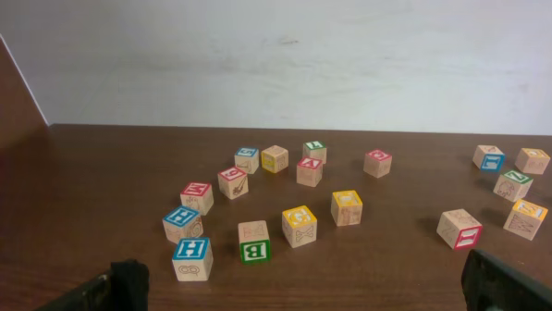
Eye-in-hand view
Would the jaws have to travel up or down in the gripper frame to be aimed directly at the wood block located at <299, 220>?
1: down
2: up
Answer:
1: down
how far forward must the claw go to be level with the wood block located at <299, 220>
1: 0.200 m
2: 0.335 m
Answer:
1: 0.200 m
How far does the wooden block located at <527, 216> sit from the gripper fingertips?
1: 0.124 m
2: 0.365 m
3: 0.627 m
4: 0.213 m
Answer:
2: 0.365 m
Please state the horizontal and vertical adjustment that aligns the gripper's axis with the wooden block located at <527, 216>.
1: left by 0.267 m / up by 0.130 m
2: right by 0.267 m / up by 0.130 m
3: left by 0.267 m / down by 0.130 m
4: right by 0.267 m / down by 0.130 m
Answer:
4: right by 0.267 m / down by 0.130 m
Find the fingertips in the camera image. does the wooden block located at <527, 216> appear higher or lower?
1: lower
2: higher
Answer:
2: higher
